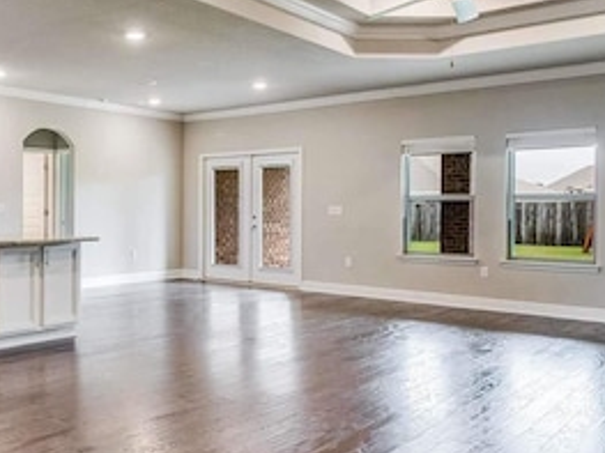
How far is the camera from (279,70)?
7641 mm

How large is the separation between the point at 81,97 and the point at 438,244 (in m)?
5.15

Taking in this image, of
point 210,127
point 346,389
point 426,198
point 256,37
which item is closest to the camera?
point 346,389

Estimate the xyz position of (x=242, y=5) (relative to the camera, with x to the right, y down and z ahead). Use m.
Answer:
(-0.52, -1.79, 5.47)

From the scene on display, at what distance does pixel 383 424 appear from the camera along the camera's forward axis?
3749 millimetres

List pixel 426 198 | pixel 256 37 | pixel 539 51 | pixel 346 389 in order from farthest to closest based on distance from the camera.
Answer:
pixel 426 198, pixel 539 51, pixel 256 37, pixel 346 389

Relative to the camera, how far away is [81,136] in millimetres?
9239

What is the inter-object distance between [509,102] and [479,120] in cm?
37

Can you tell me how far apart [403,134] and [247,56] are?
2899 mm

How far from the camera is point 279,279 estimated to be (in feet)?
33.1

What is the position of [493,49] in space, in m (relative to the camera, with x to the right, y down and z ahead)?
(1.80, -1.75, 7.25)

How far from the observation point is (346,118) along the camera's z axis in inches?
374

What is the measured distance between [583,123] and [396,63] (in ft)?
6.84

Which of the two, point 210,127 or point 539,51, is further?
point 210,127

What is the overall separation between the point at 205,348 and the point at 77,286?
51.0 inches

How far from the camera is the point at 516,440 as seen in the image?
3.64 metres

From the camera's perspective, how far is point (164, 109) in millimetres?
10324

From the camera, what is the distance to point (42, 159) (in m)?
9.46

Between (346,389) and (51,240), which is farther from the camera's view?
(51,240)

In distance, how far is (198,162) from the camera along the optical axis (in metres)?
10.9

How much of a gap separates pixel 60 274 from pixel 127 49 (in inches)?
94.8

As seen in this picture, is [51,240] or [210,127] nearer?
[51,240]

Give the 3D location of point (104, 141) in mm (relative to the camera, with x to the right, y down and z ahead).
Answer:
(-2965, -1279, 9619)
